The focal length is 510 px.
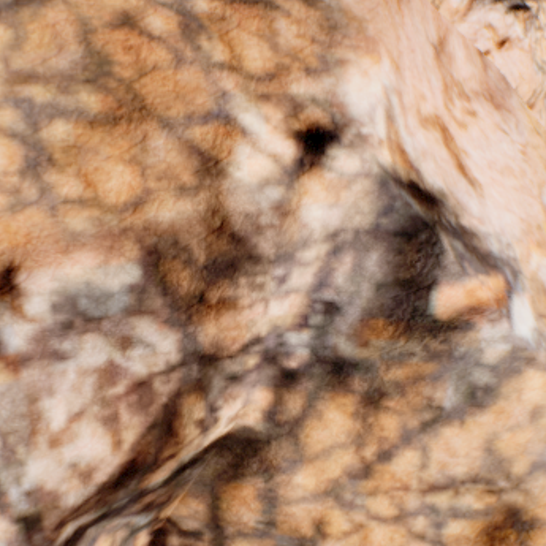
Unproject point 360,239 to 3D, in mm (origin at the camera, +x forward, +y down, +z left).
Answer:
(2919, -169, -484)

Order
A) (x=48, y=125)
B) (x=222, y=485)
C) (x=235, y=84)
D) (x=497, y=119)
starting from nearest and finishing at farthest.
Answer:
(x=48, y=125) → (x=235, y=84) → (x=222, y=485) → (x=497, y=119)

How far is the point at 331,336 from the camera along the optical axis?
3.11 meters

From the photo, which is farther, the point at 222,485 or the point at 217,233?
the point at 222,485

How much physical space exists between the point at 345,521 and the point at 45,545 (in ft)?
6.58

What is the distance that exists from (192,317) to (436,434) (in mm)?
1859

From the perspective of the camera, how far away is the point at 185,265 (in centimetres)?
253

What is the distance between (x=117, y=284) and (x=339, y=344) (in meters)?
1.42

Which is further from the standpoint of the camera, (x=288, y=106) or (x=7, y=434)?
(x=288, y=106)

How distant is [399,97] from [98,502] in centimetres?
295

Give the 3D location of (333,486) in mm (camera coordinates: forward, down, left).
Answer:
(3377, 1491, -415)

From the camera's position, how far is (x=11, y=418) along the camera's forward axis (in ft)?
7.47

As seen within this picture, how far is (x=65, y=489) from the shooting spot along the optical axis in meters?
2.47

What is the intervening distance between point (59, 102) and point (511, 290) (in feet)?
9.36

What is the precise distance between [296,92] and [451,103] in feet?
5.16

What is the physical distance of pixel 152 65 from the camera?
2659 mm

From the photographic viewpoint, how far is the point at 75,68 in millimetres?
2603

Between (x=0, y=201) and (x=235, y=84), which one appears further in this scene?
(x=235, y=84)

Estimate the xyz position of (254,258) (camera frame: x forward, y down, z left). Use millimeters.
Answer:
(2714, -61, 106)

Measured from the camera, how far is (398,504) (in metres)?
3.42

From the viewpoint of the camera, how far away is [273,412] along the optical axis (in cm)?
327

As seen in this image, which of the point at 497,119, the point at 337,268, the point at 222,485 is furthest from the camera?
the point at 497,119

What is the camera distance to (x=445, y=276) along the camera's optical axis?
2.99 m
